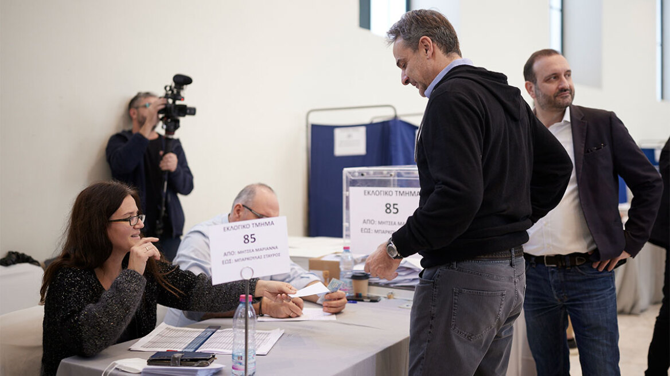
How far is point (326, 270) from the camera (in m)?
2.463
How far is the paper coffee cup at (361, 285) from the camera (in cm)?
228.5
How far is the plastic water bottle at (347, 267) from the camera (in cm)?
238.5
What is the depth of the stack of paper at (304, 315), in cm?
191.5
